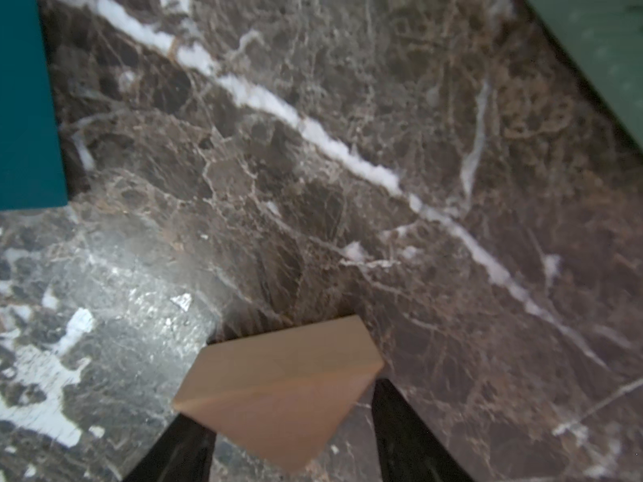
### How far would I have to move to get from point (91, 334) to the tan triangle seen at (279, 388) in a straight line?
about 7.5 cm

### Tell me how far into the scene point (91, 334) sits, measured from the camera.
about 9.1 cm

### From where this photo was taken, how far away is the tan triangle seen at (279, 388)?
about 7.3 cm

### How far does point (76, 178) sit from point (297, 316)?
about 8.7 cm

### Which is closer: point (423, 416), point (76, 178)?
point (76, 178)

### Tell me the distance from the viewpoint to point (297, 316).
about 9.9 cm

